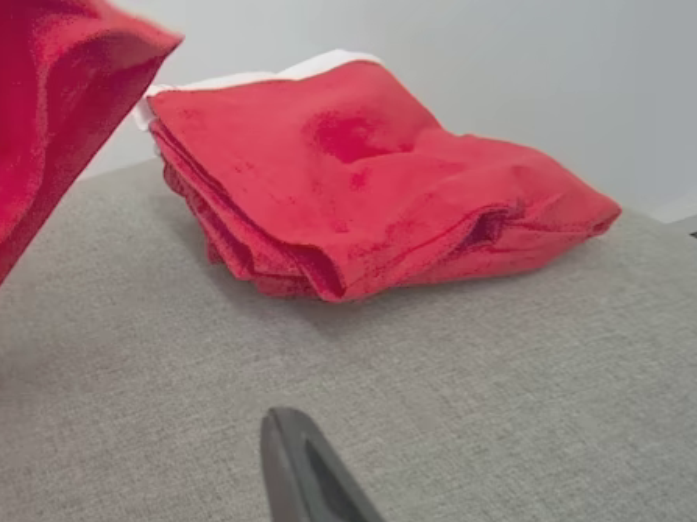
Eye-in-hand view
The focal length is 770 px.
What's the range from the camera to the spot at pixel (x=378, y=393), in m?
0.245 m
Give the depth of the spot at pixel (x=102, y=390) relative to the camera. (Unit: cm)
24.3 cm
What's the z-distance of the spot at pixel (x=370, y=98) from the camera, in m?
0.357 m
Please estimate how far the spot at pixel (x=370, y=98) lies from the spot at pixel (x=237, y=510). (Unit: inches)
8.2 in
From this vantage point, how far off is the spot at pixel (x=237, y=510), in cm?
20.0 cm
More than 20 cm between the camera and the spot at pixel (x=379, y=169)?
yes
